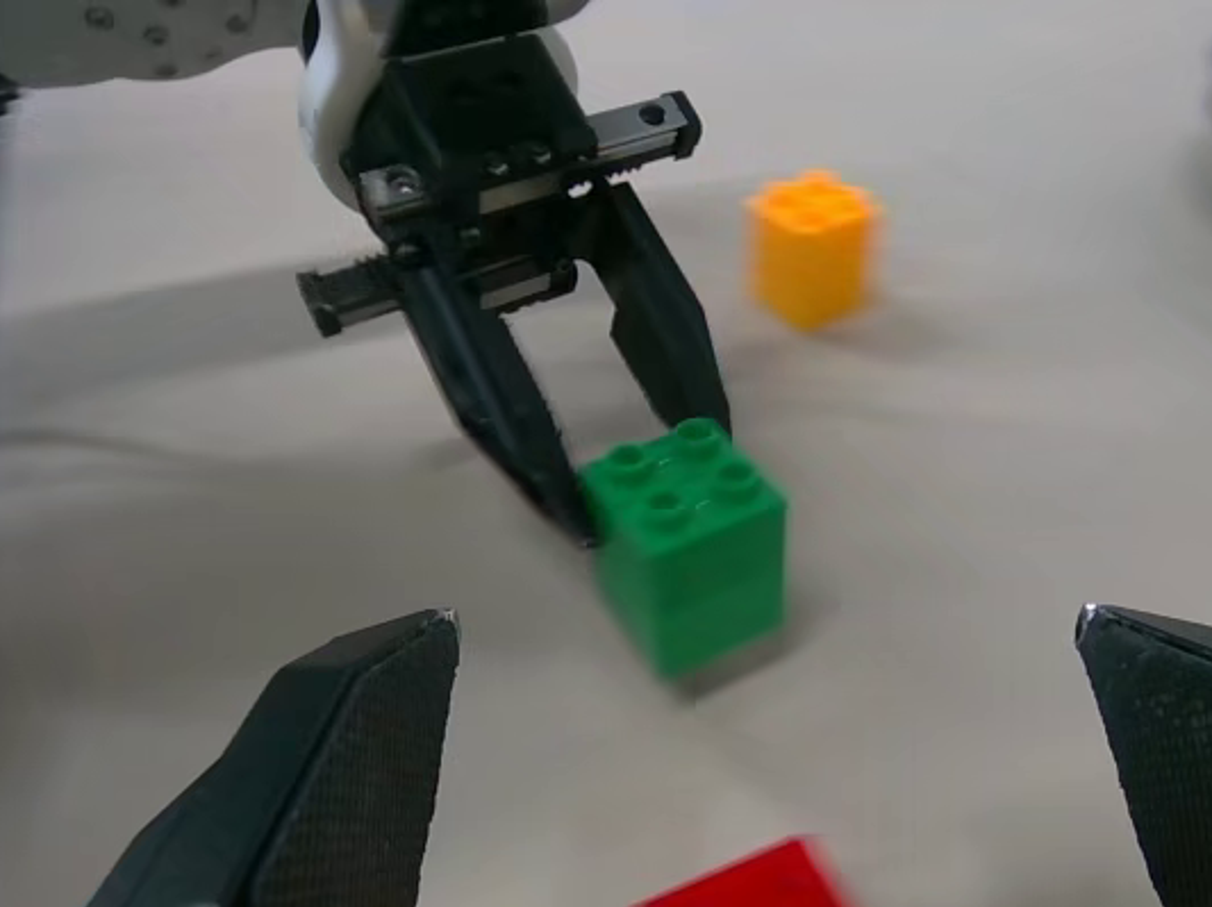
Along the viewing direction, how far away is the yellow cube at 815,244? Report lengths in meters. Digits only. 0.278
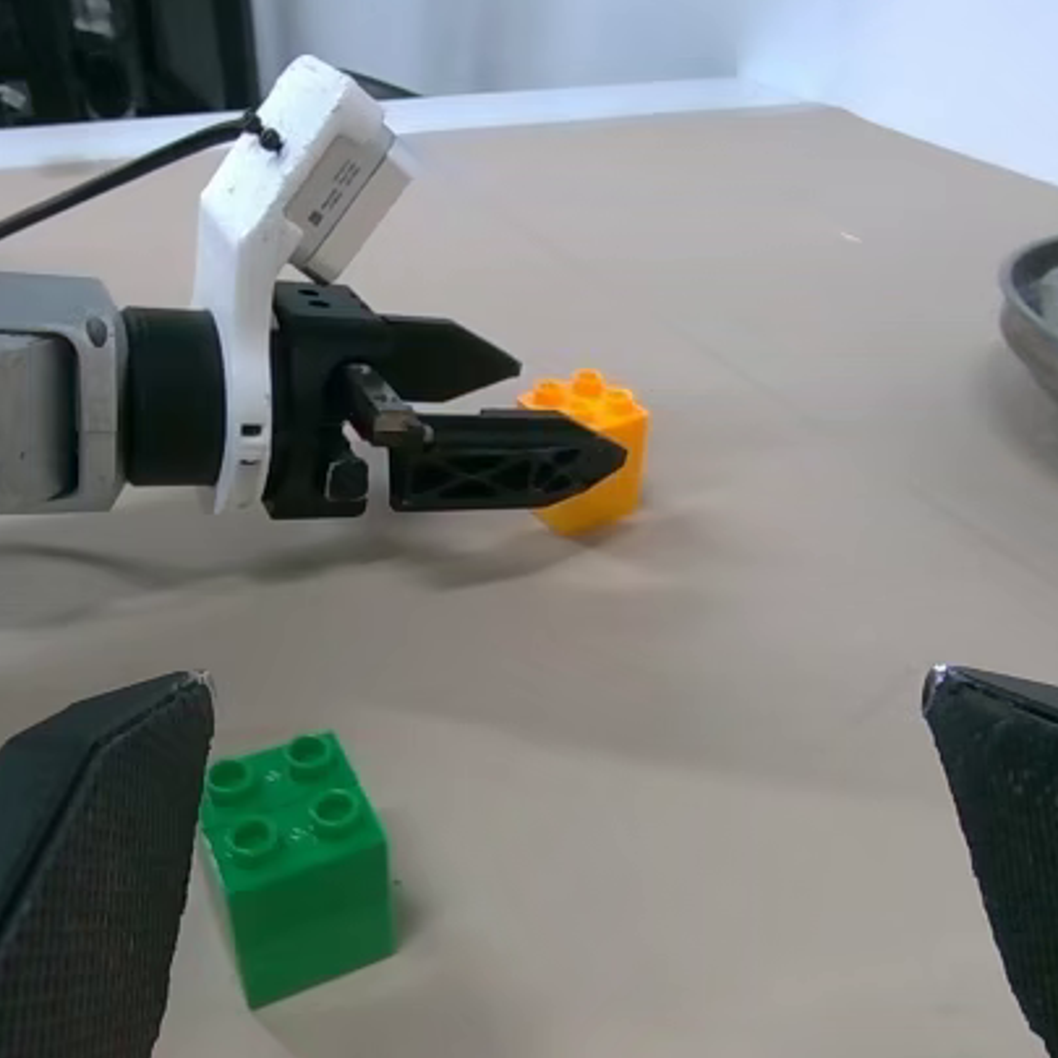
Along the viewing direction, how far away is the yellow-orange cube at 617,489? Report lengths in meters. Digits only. 0.328
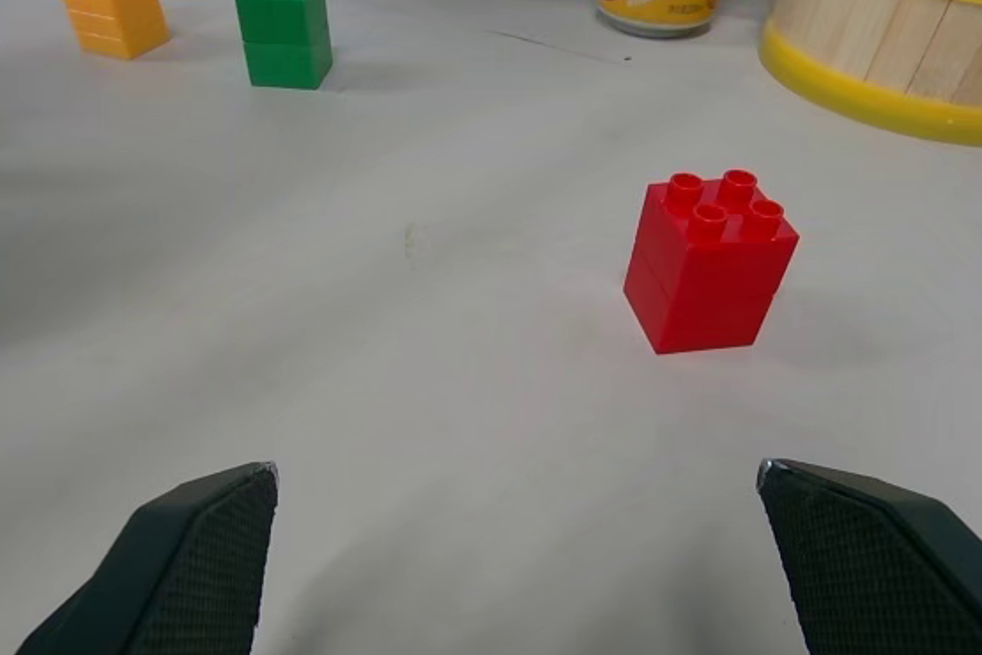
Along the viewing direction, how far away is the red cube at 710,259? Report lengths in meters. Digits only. 0.169
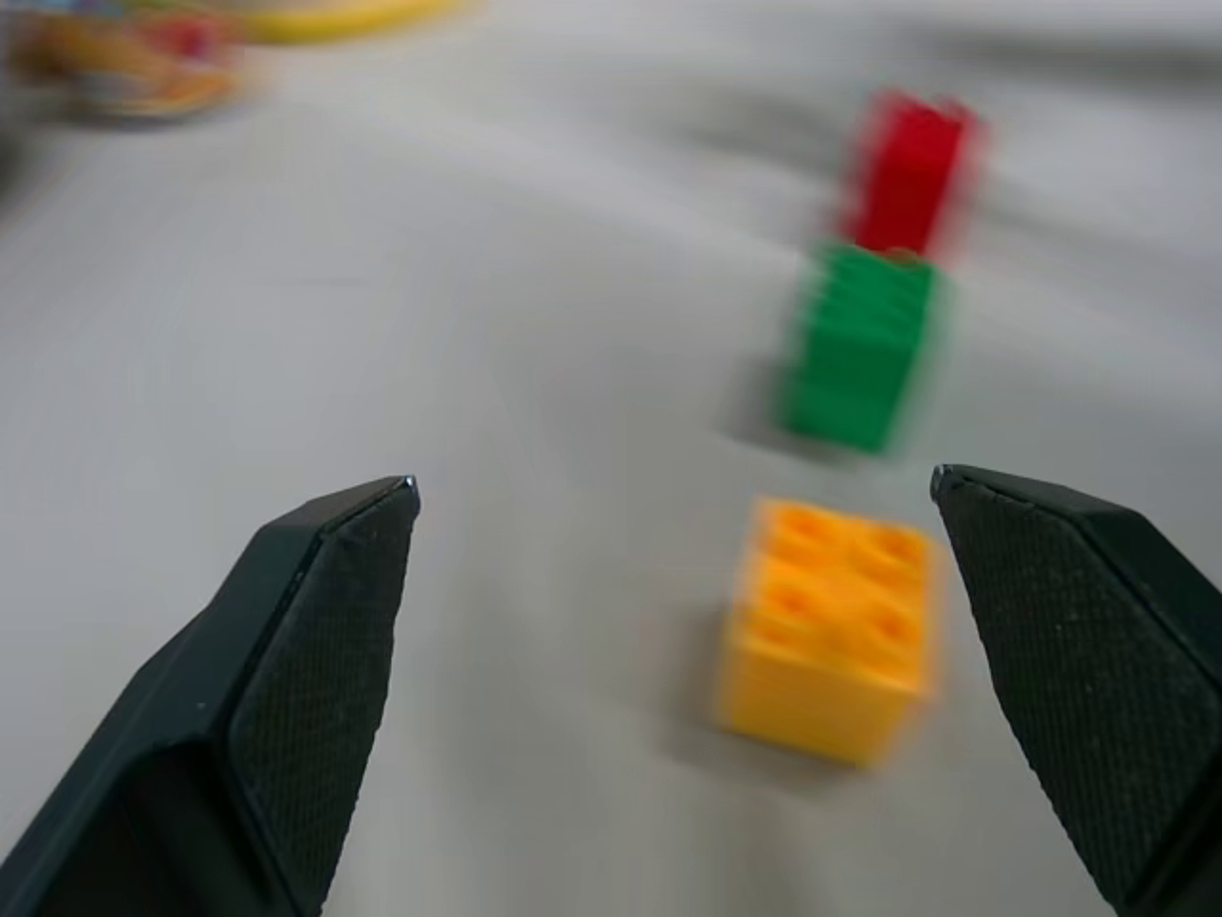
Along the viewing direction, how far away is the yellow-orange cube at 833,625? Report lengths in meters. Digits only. 0.121
